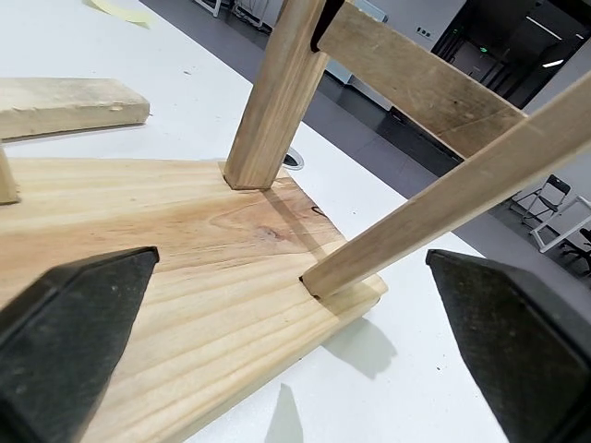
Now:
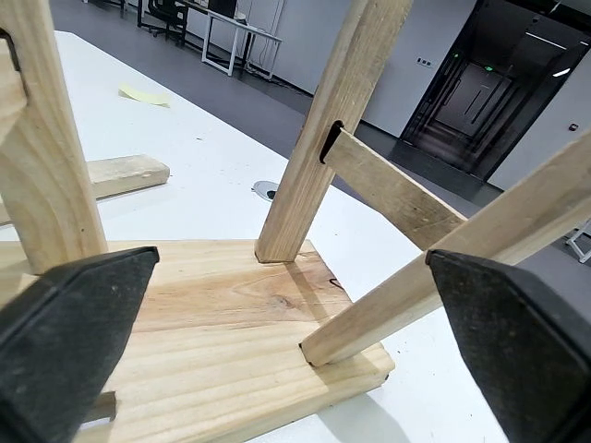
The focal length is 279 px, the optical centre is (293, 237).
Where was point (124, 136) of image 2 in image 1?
[86, 54]
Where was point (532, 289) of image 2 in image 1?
on the gripper
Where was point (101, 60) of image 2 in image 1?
out of view
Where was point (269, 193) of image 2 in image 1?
hidden
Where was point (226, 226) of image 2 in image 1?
hidden
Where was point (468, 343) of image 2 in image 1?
on the gripper
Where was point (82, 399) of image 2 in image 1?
on the gripper
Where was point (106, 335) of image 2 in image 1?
on the gripper
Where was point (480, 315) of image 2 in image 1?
on the gripper
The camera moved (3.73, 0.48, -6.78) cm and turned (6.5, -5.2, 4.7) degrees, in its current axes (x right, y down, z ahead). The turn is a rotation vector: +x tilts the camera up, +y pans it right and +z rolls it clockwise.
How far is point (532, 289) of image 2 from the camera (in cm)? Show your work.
In image 1: it moves with the camera, so can't triangulate
Depth by eye: about 6.0 cm
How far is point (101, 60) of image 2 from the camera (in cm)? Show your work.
In image 1: out of view, so can't triangulate
Depth by eye: about 59.9 cm
